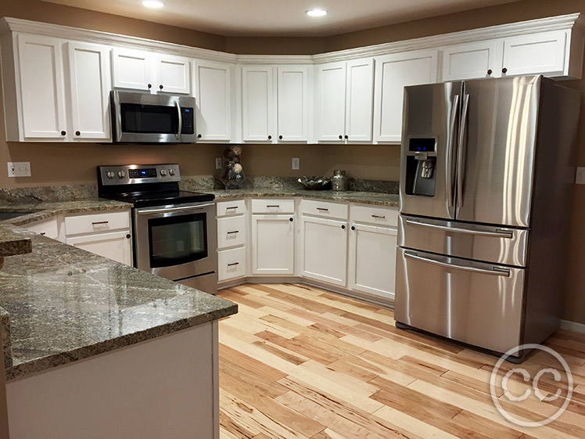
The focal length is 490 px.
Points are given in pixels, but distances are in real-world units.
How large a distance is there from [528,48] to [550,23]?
0.20 m

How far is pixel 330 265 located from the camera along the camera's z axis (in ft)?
14.3

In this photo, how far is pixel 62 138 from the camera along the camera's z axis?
141 inches

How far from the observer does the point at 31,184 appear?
3711 millimetres

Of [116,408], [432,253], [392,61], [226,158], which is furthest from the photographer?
[226,158]

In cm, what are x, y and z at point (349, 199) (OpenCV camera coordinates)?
(47, -17, 407)

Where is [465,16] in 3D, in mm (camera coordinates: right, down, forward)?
(1362, -1592, 3885)

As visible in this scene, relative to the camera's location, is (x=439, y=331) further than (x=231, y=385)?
Yes

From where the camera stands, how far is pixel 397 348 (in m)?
3.22

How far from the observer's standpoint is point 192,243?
4.07 m

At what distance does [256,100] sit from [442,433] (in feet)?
10.7

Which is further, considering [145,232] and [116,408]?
[145,232]

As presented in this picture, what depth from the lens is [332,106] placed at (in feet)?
14.6

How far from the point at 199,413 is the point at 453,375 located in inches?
75.2

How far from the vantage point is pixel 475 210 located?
3.04 meters

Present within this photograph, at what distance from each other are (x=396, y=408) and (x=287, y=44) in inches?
141

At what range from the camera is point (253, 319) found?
12.2ft

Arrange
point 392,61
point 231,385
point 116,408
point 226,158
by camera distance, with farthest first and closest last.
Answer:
point 226,158
point 392,61
point 231,385
point 116,408

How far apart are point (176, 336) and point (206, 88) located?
341cm

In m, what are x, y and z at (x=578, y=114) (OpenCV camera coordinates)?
(1.92, -0.70, 3.32)

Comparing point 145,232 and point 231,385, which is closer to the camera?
point 231,385

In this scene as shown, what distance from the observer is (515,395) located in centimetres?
262

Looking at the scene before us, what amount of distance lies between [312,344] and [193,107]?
224 centimetres
